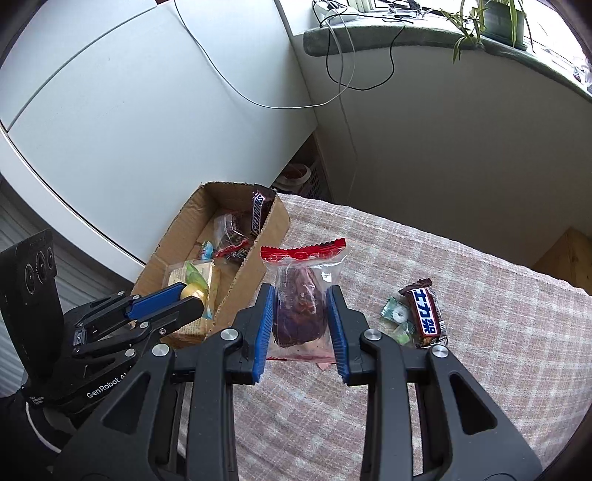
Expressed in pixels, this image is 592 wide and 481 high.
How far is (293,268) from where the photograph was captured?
0.122 meters

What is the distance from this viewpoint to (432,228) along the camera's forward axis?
2.386 ft

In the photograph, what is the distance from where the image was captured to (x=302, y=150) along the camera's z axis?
0.746 metres

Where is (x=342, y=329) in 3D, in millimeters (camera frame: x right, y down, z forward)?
(18, 38, 84)

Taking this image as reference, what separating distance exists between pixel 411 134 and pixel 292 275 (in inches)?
22.42

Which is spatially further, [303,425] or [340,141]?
[340,141]

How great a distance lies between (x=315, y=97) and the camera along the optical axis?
1.916ft

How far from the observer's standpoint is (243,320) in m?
0.088

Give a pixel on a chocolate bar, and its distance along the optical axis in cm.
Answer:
(424, 313), 19.6 cm

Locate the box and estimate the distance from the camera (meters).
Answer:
(185, 237), 0.353 meters

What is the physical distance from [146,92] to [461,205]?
2.715 ft

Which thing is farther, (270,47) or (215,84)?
(270,47)

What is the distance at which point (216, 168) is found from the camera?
1.415ft

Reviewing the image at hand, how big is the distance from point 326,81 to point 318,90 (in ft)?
0.159

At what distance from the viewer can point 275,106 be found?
0.505 meters

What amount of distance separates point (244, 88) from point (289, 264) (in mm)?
446

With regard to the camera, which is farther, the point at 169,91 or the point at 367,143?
the point at 367,143

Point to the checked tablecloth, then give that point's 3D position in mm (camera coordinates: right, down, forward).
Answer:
[481, 303], at (213, 81, 191)

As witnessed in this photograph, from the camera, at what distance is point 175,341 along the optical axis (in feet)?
0.884

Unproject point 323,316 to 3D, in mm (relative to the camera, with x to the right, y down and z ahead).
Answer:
(13, 41, 107)
